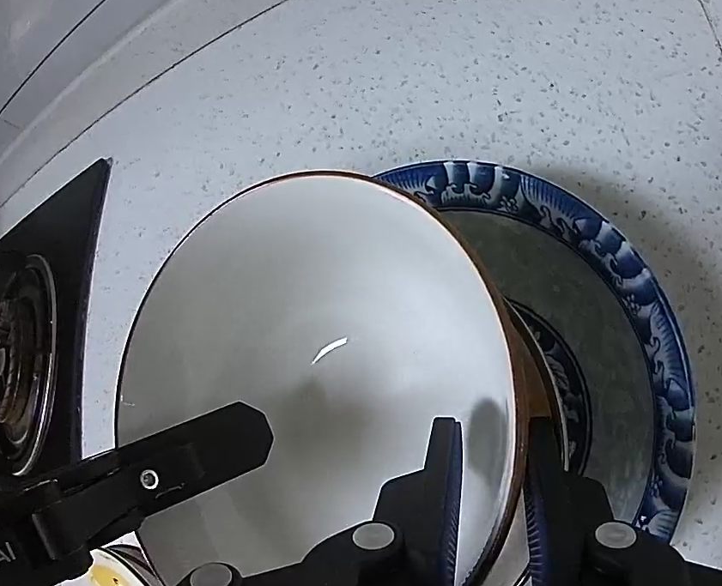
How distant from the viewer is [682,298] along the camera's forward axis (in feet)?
0.564

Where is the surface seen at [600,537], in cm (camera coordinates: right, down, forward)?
(3.5, 3.9, 6.9)

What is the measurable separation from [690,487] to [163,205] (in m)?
0.363

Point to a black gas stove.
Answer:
(15, 356)

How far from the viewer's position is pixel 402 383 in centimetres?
15.4

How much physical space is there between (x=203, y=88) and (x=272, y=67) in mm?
74

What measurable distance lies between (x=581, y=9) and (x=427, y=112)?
9.8 cm

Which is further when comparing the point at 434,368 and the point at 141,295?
the point at 141,295

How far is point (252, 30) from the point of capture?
366 mm

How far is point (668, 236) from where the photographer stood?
18.0cm

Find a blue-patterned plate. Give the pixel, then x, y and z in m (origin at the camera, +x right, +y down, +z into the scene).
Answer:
(652, 324), at (0.079, 0.009, 0.129)

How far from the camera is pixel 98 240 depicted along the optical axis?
412mm

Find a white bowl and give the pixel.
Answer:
(322, 338)

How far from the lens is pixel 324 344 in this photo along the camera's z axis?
166 millimetres

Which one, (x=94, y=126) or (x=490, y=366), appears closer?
(x=490, y=366)

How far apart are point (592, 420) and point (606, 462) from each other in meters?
0.016

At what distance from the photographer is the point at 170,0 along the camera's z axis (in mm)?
372

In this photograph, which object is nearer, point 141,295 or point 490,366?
point 490,366

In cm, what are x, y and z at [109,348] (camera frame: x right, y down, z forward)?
(-19.3, 4.0, 36.6)

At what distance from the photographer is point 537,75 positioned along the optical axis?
228 mm
